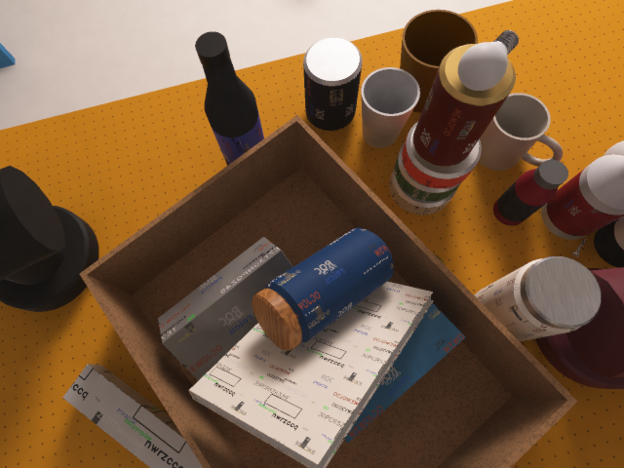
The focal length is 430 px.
Measured from the camera, the point at (23, 9) sits behind the cup at pixel (389, 99) by 49 in.
Of the two, the point at (118, 413) and the book at pixel (314, 375), the one nearest the camera is the book at pixel (314, 375).
Looking at the point at (452, 7) and the point at (341, 335), what sits nearer the lens is the point at (341, 335).
The bottle at pixel (227, 99) lies at roughly 18 in from the camera.
Between the point at (207, 332) and the point at (254, 136), the lens is nearest to the point at (207, 332).
